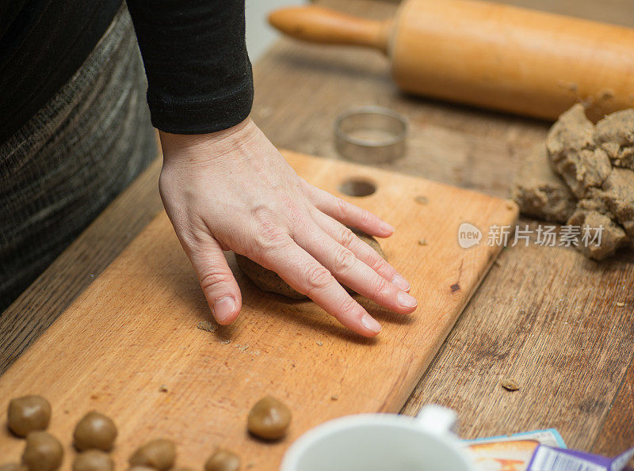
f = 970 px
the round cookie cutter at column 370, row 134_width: 5.7 cm.
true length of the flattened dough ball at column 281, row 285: 8.0 cm.
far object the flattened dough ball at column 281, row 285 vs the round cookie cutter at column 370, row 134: The round cookie cutter.
